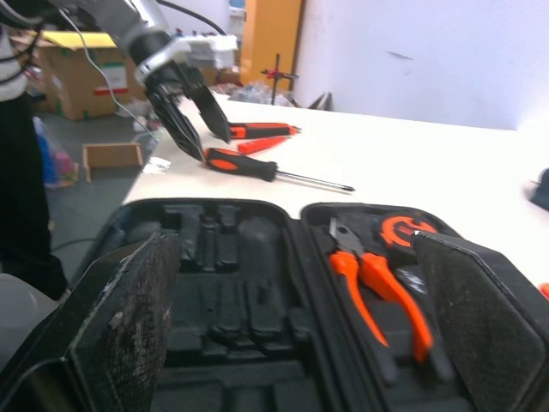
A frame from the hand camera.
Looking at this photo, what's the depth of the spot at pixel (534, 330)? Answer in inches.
2.2 inches
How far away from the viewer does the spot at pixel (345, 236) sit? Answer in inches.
11.1 inches
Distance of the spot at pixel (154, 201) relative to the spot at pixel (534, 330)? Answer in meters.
0.270 meters
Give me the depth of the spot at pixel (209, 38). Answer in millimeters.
346 millimeters
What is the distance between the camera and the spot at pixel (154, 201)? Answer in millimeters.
283 millimeters
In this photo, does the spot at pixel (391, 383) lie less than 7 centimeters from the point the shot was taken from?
No
